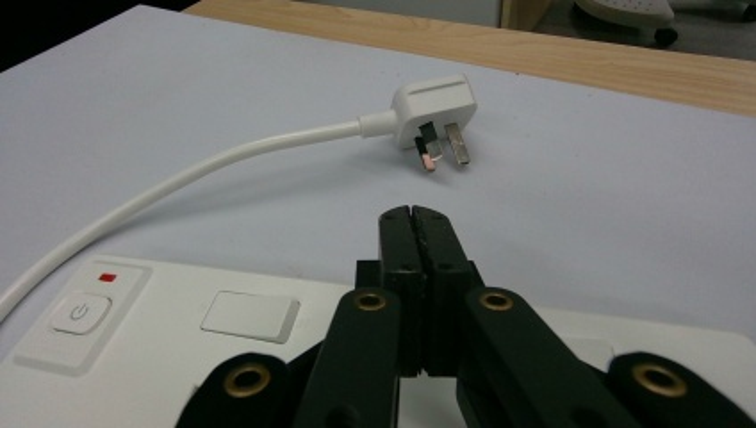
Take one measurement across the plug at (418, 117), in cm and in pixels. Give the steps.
Physical size ≈ 3.8 cm
Edges: (411, 83), (429, 169)
Size in the image = √((429 − 411)² + (169 − 83)²) = 88 px
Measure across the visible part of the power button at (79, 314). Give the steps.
Physical size ≈ 1.5 cm
Edges: (76, 334), (84, 292)
Size in the image = √((84 − 76)² + (334 − 292)²) = 43 px
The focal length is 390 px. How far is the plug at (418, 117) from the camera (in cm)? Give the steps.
Depth = focal length × physical size / size in the image = 390 × 3.8 / 88 = 16.8 cm
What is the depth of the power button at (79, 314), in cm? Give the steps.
Depth = focal length × physical size / size in the image = 390 × 1.5 / 43 = 13.6 cm
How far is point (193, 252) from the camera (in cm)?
17.2
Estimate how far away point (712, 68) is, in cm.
24.4
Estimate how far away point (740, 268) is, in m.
0.134
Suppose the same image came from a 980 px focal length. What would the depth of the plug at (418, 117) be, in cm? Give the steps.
Depth = focal length × physical size / size in the image = 980 × 3.8 / 88 = 42.3 cm
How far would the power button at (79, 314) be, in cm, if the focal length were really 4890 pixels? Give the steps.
Depth = focal length × physical size / size in the image = 4890 × 1.5 / 43 = 170.6 cm
